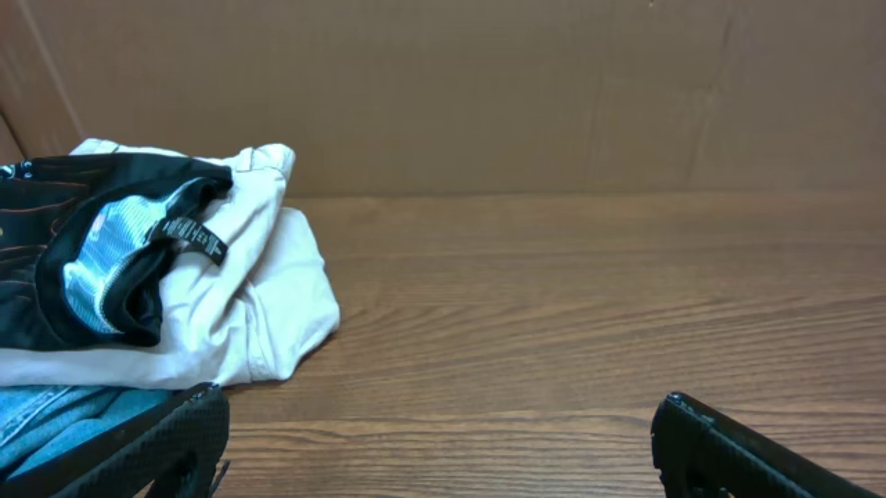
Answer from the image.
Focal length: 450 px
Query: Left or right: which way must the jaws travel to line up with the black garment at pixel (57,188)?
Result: left
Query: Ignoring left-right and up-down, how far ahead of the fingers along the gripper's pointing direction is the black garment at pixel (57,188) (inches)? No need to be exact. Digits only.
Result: 10
